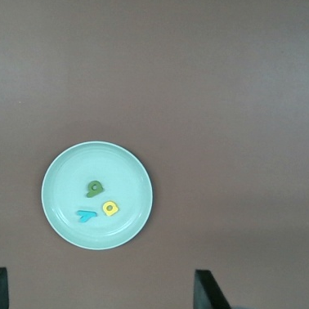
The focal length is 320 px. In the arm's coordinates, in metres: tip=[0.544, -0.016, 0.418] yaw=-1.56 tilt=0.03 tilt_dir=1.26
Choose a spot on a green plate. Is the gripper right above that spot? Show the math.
Green plate: at (65, 185)
Spot straight below the gripper: (123, 170)
Gap right in the picture ≈ -0.106 m
Gap up in the picture ≈ -0.027 m
Picture right, in the arm's axes = (cos(yaw), sin(yaw)) = (cos(-1.56), sin(-1.56)) = (0.011, -1.000)
Picture up, in the arm's axes = (-sin(yaw), cos(yaw)) = (1.000, 0.011)
Move = gap right · picture right + gap up · picture up = -0.106 · (0.011, -1.000) + (-0.027) · (1.000, 0.011) = (-0.028, 0.106) m
New position = tip + move = (0.544, -0.016) + (-0.028, 0.106) = (0.516, 0.090) m
Length of the move = √((-0.028)² + 0.106²) = 0.110 m
Lined up (within 0.02 m)? 0.110 ≥ 0.02, so no
